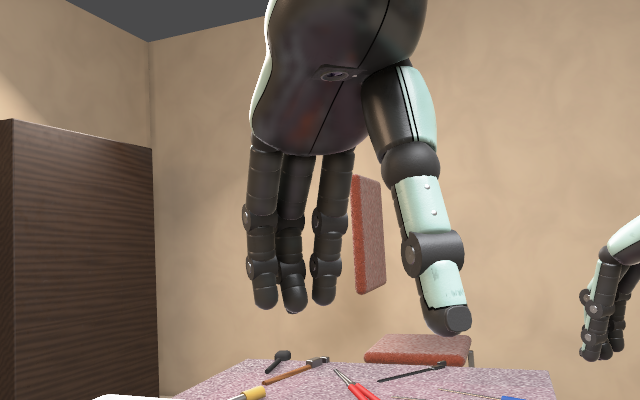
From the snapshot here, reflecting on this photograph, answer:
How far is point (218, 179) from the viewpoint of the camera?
381.0cm

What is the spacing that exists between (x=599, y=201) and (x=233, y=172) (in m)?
2.46

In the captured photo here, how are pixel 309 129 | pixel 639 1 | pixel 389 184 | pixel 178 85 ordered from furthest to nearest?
pixel 178 85 → pixel 639 1 → pixel 309 129 → pixel 389 184

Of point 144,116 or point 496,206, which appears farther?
point 144,116

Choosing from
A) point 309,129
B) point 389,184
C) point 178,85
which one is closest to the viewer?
point 389,184

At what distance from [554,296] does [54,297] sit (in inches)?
110.94

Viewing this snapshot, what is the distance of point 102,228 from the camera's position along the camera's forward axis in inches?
116.97

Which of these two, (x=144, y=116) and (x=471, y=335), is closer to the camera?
(x=471, y=335)

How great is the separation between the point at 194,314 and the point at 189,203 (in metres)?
0.86

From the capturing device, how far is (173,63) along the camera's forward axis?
13.156 ft

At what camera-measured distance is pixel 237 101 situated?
378.5 centimetres

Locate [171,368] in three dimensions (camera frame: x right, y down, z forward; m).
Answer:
(-1.158, 1.314, 3.876)

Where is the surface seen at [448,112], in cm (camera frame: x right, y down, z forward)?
(83.5, -56.8, 322.8)

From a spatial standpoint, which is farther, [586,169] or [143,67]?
[143,67]

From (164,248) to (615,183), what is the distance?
3.17 m

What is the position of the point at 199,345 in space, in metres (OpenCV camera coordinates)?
(-0.921, 1.112, 3.797)

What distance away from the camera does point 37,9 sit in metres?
3.13

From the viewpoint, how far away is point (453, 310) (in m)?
0.16

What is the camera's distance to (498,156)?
310.7 cm

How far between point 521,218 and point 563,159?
42.6cm

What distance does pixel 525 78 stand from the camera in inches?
121.03

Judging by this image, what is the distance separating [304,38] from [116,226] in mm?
3168

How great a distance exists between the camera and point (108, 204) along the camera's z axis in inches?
119.32
